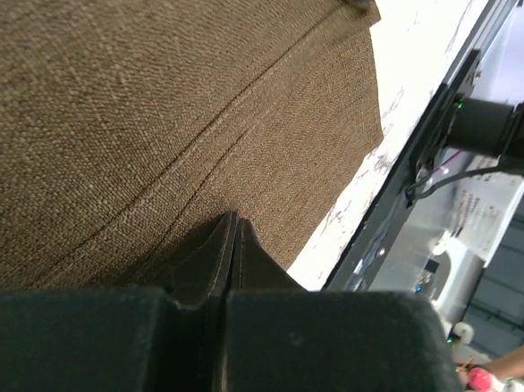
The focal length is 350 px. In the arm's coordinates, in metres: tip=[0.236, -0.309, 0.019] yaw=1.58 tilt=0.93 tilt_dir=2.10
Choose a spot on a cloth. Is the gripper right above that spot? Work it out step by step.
Cloth: at (148, 99)
Going straight down, the gripper lands at: (238, 225)
Offset right in the image ≈ -0.037 m
Offset up in the image ≈ 0.061 m
Image right, in the arm's axes = (cos(yaw), sin(yaw)) = (cos(1.58), sin(1.58)) = (-0.009, 1.000)
Image up, in the arm's axes = (-sin(yaw), cos(yaw)) = (-1.000, -0.009)
Move = offset right × image right + offset up × image up = -0.037 × (-0.009, 1.000) + 0.061 × (-1.000, -0.009) = (-0.061, -0.038) m
Target = tip + move = (0.236, -0.309) + (-0.061, -0.038) = (0.175, -0.347) m
Distance to move = √((-0.061)² + (-0.038)²) = 0.072 m
Lined up (within 0.02 m)? 0.072 ≥ 0.02, so no
